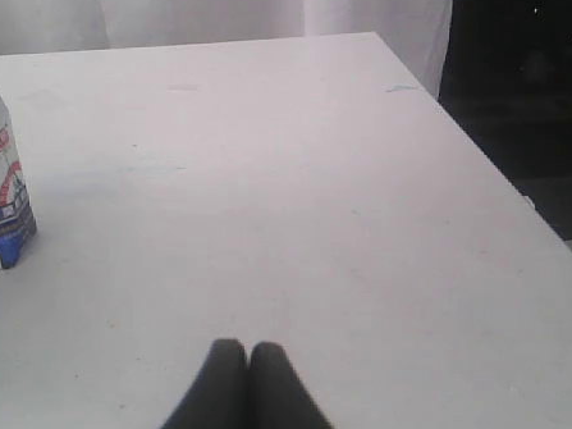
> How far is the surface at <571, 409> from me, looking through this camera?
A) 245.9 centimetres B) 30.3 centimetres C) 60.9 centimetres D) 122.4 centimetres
B) 30.3 centimetres
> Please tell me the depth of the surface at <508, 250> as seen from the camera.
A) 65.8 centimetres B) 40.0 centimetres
B) 40.0 centimetres
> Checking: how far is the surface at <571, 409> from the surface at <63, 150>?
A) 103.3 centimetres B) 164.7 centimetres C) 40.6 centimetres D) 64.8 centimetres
C) 40.6 centimetres
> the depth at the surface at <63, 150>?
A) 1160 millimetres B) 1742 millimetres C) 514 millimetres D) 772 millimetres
C) 514 millimetres
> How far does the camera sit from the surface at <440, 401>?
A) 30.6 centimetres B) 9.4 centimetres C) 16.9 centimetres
A) 30.6 centimetres
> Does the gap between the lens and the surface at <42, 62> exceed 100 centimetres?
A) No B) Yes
A) No
